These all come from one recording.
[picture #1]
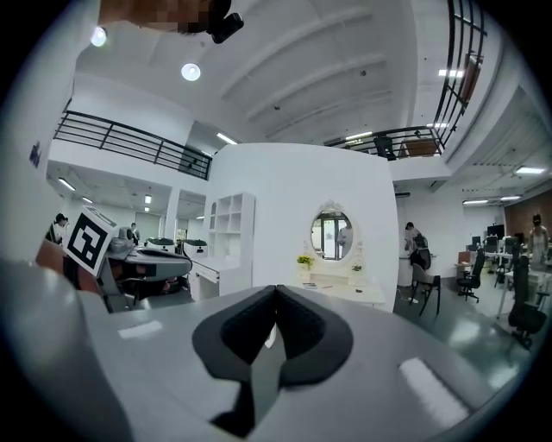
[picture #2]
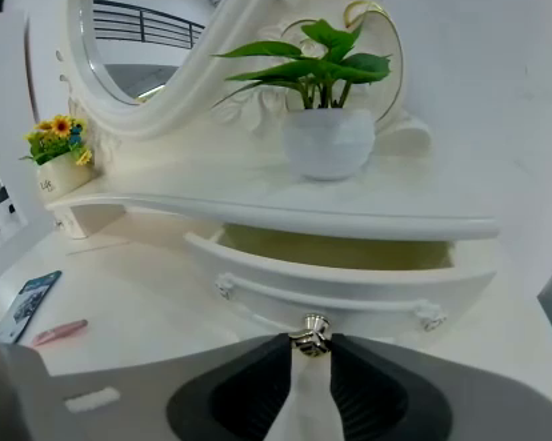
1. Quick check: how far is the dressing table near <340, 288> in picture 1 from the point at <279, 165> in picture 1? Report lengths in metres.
Approximately 1.79 m
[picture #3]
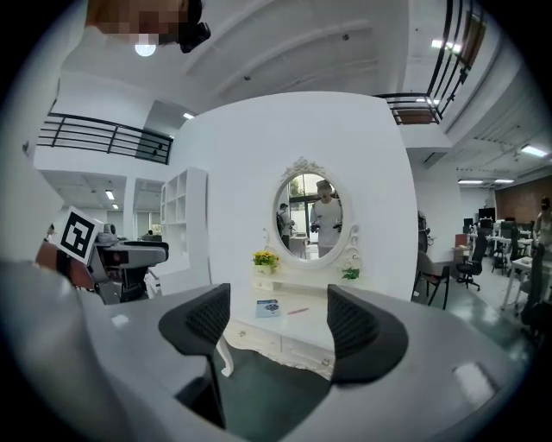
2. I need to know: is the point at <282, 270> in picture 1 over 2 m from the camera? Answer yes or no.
No
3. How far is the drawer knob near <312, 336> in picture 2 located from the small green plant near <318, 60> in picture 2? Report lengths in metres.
Approximately 0.14 m
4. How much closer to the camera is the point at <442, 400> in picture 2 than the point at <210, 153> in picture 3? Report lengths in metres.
1.45 m
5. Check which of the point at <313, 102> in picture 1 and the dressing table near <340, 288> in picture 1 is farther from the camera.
The point at <313, 102> in picture 1
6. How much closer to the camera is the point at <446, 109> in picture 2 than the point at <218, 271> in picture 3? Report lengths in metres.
1.20 m
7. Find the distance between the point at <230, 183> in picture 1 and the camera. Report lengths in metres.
Approximately 2.73 m
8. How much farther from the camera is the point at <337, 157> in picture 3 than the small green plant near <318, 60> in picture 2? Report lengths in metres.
0.65 m
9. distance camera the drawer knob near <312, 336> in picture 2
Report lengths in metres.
Approximately 0.10 m
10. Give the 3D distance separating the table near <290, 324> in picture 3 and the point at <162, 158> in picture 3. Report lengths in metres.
Approximately 4.40 m
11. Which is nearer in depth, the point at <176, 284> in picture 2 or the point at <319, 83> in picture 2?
The point at <319, 83> in picture 2
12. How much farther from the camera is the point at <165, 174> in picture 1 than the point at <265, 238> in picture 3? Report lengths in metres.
1.70 m
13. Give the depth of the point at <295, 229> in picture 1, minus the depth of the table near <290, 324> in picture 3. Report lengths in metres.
1.12 m
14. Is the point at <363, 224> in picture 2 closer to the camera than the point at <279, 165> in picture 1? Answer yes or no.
Yes
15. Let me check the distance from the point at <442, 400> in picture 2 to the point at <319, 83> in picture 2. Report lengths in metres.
Approximately 0.14 m
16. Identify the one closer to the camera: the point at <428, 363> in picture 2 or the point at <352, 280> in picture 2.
The point at <428, 363> in picture 2
